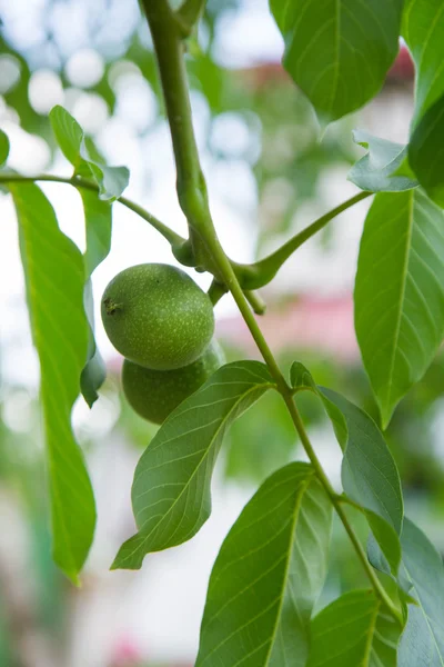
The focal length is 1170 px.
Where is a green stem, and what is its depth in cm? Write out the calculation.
Pixel: (340, 509)
Edge pixels: (284, 396), (402, 625)
Apparent span = √((402 - 284)² + (625 - 396)²) = 258 px
Real span ≈ 9.6 cm
Depth = focal length · real span / apparent span = 1170 · 9.6 / 258 = 43.5 cm
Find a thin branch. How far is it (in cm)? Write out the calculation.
Pixel: (288, 249)
Edge pixels: (241, 284), (372, 192)
Apparent span = √((372 - 241)² + (284 - 192)²) = 160 px
Real span ≈ 5.8 cm
Depth = focal length · real span / apparent span = 1170 · 5.8 / 160 = 42.4 cm
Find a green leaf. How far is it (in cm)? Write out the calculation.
Pixel: (57, 367)
Edge pixels: (37, 187), (77, 577)
Apparent span = √((77 - 37)² + (577 - 187)²) = 392 px
Real span ≈ 16.1 cm
Depth = focal length · real span / apparent span = 1170 · 16.1 / 392 = 48.1 cm
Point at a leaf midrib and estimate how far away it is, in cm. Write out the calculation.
Pixel: (199, 465)
Edge pixels: (125, 558), (265, 382)
Apparent span = √((265 - 125)² + (558 - 382)²) = 225 px
Real span ≈ 8.1 cm
Depth = focal length · real span / apparent span = 1170 · 8.1 / 225 = 42.1 cm
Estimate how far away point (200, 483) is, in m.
0.402
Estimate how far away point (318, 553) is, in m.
0.438
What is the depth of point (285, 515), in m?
0.433
